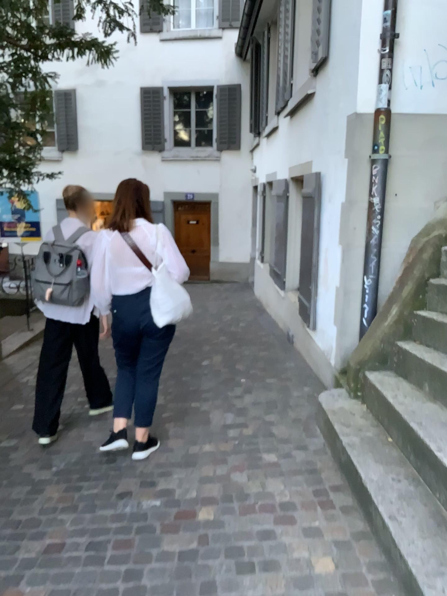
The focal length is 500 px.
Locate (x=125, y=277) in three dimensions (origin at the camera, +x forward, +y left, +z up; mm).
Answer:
(2859, 554, 82)

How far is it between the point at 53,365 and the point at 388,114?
284cm

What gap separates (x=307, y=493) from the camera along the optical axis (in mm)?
2600

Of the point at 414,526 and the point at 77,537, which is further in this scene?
the point at 77,537

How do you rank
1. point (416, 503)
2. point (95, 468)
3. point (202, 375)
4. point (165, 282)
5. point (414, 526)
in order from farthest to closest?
1. point (202, 375)
2. point (95, 468)
3. point (165, 282)
4. point (416, 503)
5. point (414, 526)

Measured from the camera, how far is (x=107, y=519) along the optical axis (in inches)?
96.3

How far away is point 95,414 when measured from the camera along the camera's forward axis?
149 inches

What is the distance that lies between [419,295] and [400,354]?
1.32 ft

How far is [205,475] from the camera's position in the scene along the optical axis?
9.28 ft

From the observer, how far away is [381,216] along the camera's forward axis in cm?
354

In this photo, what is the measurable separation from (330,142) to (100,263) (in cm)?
215

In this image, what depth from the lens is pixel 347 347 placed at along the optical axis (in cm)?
389

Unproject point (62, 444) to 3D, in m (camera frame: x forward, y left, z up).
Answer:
(3.30, 1.05, -1.01)

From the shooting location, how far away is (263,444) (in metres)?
3.18

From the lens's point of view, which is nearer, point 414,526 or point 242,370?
point 414,526

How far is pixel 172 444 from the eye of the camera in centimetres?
323

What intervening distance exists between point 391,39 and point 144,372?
2.73 metres

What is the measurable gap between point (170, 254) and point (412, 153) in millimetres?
1960

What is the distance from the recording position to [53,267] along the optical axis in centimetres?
317

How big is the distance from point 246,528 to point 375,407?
1200 mm

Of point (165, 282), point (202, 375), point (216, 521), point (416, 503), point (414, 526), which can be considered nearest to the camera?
point (414, 526)

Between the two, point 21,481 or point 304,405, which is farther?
point 304,405

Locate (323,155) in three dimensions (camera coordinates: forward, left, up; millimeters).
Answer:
(4254, -859, 1152)
